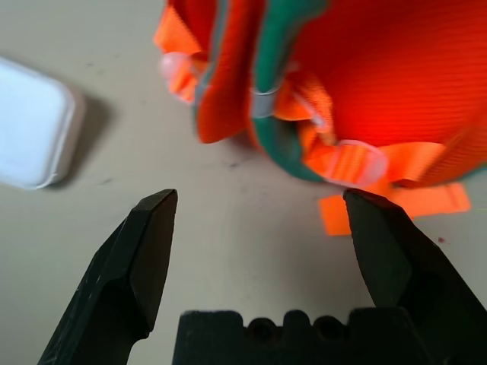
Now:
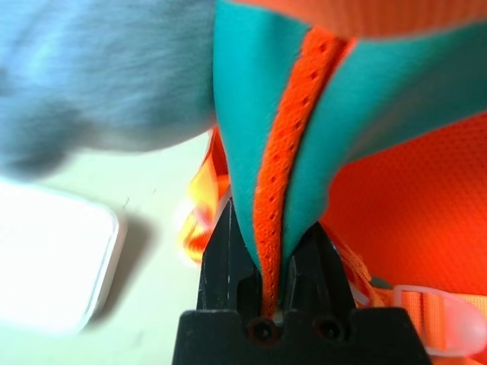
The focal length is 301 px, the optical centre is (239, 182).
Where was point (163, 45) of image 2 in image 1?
out of view
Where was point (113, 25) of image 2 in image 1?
out of view
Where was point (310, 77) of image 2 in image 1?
out of view
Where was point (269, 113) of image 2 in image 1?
out of view
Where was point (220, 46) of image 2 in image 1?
out of view
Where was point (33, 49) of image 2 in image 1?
out of view
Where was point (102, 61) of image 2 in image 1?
out of view
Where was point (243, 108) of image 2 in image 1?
out of view
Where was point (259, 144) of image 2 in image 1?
out of view
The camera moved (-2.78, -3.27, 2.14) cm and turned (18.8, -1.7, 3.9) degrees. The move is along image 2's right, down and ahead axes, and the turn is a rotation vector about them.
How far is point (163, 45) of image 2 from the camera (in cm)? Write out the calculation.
Same point in image 1: out of view, so can't triangulate
Estimated depth ≈ 6.3 cm
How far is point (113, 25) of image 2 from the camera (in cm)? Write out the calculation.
Same point in image 1: out of view, so can't triangulate
Estimated depth ≈ 6.1 cm
